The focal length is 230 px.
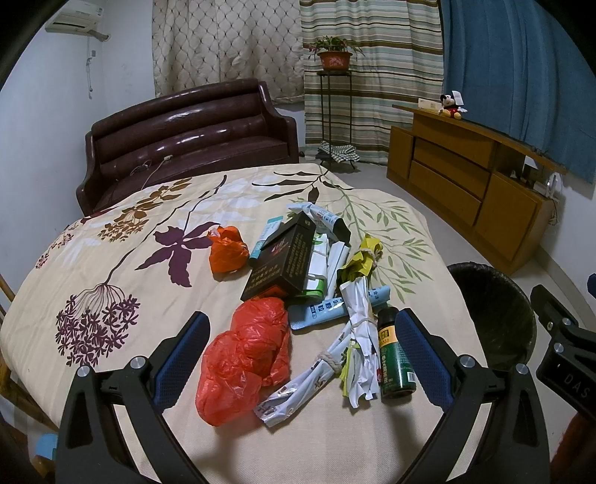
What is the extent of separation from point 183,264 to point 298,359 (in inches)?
6.87

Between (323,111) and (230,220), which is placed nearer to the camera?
(230,220)

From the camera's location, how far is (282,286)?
0.547 feet

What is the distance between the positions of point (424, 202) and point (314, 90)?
1.53m

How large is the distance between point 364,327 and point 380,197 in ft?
0.83

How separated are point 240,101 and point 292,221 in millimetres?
2239

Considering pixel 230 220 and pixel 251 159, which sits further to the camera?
pixel 251 159

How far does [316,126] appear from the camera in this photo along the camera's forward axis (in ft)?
6.89

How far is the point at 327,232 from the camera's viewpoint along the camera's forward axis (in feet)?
0.84

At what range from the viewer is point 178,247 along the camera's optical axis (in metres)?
0.27

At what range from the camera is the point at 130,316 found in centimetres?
18.1

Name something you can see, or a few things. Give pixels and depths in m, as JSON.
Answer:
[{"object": "crumpled red plastic bag", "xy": [243, 357], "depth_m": 0.121}, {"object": "green bottle", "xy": [395, 357], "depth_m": 0.133}, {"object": "dark carton", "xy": [283, 261], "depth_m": 0.174}, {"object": "cloth-covered table", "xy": [112, 238], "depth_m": 0.303}, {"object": "orange bag", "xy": [227, 248], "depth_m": 0.212}, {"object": "dark leather sofa", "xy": [190, 137], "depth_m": 1.700}]

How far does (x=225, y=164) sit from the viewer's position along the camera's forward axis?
5.125 feet

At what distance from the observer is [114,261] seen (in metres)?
0.25

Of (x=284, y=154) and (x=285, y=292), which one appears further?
(x=284, y=154)

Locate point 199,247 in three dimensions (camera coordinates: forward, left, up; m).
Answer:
(0.265, 0.127, 0.004)

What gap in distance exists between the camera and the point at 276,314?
0.501ft

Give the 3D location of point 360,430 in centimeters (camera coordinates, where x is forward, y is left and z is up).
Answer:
(11.0, -3.8, -11.6)
